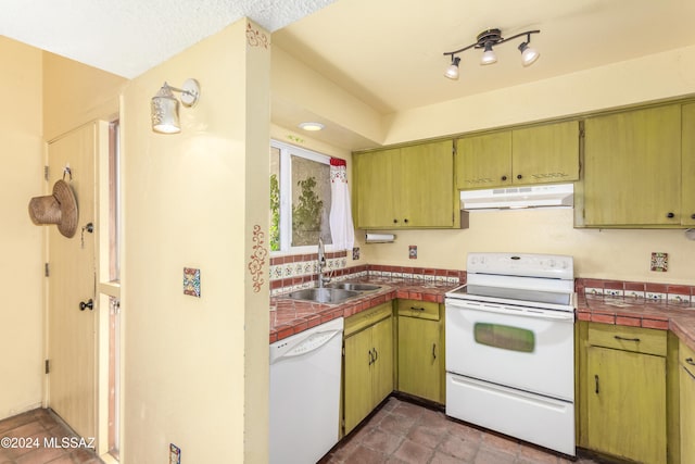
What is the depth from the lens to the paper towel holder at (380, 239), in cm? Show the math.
Opposite edges: (364, 238), (395, 238)
Actual size across the line of sight: about 29.5 cm
Size in pixels = 395 - 364 = 31 px
Focal length: about 320 px
Distance from the camera = focal length * actual size / size in pixels = 320 * 29.5 / 31 = 304.5 cm
